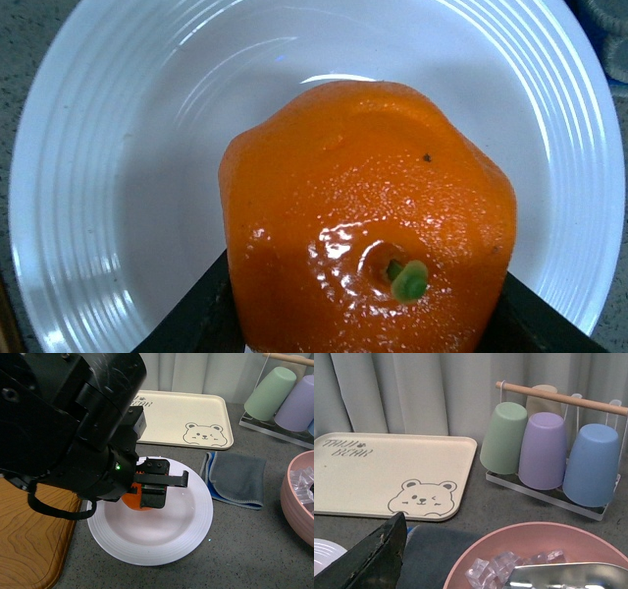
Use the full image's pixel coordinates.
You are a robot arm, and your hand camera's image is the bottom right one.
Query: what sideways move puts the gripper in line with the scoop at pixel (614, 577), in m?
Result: Right: 0.101 metres
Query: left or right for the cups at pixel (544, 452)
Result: Right
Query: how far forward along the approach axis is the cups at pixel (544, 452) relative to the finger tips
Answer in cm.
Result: Approx. 31.9 centimetres
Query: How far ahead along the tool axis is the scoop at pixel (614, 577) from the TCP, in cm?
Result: Approx. 11.4 centimetres
